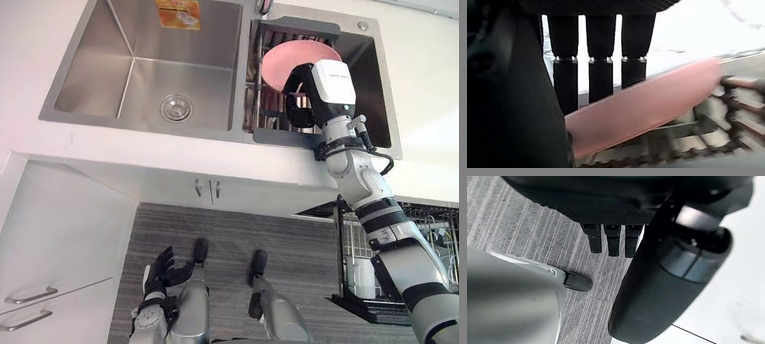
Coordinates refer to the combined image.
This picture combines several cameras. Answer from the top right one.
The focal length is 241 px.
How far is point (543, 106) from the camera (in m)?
0.063
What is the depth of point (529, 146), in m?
0.061
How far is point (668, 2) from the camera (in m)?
0.071
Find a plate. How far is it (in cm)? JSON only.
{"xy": [647, 106], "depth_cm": 12.3}
